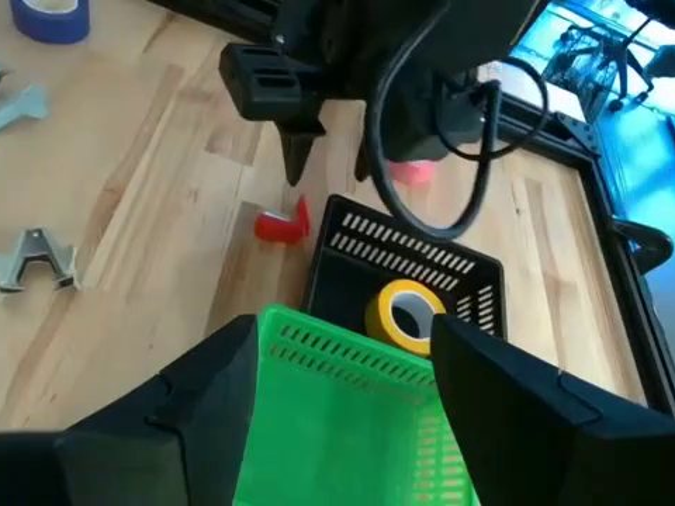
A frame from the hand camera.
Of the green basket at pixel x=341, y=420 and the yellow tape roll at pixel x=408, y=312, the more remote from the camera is the yellow tape roll.
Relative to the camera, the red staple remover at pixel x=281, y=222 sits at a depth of 366 mm.
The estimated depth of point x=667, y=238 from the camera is 528 mm.
